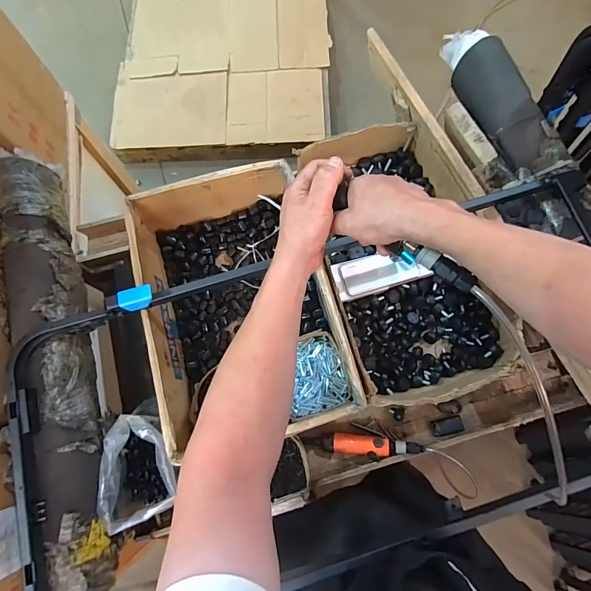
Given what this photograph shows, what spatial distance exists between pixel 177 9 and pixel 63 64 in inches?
29.38

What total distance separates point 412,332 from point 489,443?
32.95 inches

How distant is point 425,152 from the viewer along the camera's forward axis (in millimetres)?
828

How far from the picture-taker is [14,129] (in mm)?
780

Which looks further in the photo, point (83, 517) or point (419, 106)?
point (419, 106)

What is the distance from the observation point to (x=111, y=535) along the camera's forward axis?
611 millimetres

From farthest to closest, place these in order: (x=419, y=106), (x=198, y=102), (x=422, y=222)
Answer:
(x=198, y=102)
(x=419, y=106)
(x=422, y=222)

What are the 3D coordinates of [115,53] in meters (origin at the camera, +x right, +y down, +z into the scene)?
(-1.033, -1.387, 2.083)

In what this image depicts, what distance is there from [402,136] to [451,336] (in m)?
0.466

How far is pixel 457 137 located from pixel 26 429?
1024mm

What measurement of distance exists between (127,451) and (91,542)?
0.166 meters

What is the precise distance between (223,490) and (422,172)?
0.824m

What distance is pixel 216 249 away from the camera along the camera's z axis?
2.824ft

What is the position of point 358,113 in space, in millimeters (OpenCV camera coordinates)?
(311, -897, 1790)

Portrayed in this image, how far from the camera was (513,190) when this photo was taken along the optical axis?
0.695m

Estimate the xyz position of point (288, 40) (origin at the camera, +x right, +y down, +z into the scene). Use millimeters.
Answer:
(-34, -1256, 1791)

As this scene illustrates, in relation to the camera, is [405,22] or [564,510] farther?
[405,22]

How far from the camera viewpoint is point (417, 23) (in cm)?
203.2

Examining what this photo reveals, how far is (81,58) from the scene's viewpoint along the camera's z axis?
2058 mm

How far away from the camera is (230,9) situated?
1.857 m

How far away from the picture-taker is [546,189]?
2.311 feet

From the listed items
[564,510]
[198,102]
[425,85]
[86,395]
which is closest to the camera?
[86,395]

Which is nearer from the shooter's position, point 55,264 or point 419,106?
point 55,264
